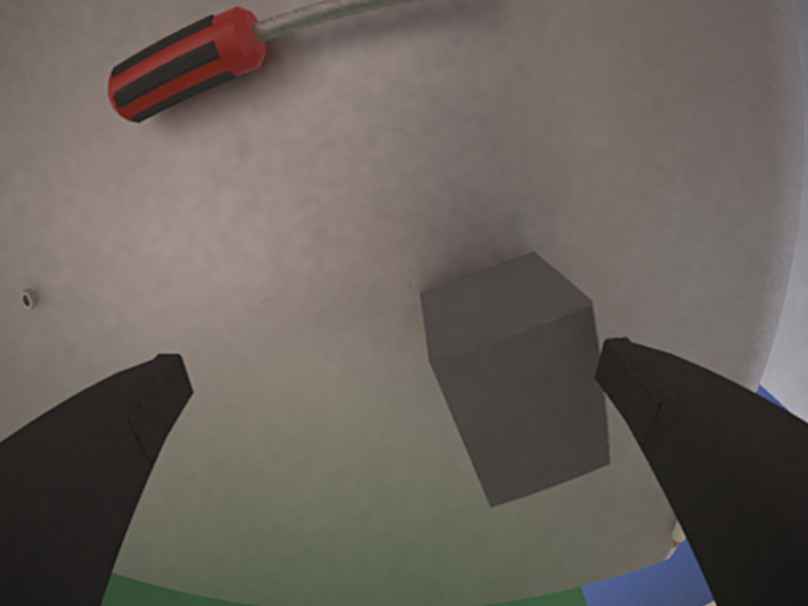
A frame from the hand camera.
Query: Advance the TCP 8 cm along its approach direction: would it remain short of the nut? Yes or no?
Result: No.
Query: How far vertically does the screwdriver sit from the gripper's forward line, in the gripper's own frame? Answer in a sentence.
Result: In the tool frame, the up-or-down offset from the tool line to the screwdriver is 8.1 cm up.
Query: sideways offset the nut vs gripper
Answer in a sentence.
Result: The sideways correction needed to align the end effector with the nut is 18.6 cm left.
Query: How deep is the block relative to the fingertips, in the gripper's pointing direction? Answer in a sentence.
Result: The block lies ahead of the gripper tips, along the gripper axis, by 0.7 cm.
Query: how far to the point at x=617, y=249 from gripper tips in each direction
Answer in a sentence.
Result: For the jaws to reach the point at x=617, y=249, they need to travel 8.8 cm right, 1.4 cm up and 5.6 cm forward.
